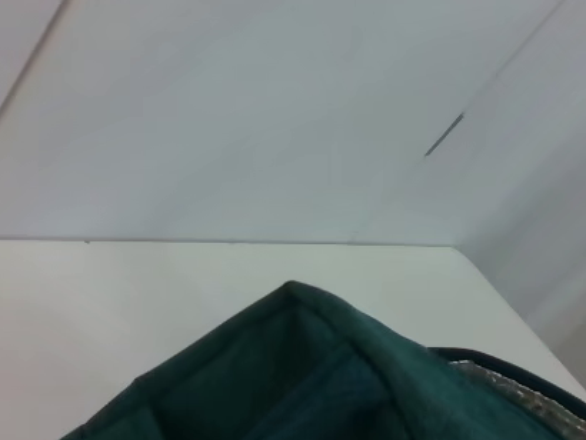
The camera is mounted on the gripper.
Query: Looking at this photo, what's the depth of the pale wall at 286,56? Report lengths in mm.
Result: approx. 482 mm
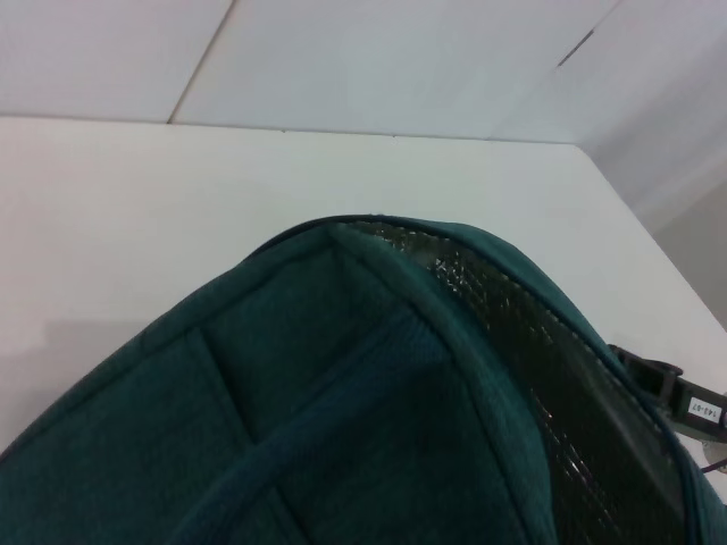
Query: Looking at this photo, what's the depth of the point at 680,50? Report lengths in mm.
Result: approx. 769 mm
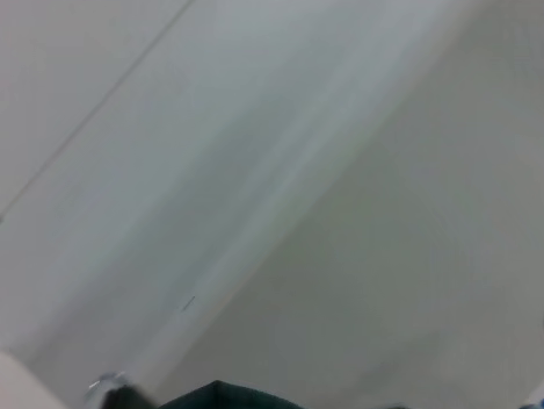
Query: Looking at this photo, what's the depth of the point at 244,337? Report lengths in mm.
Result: approx. 1659 mm
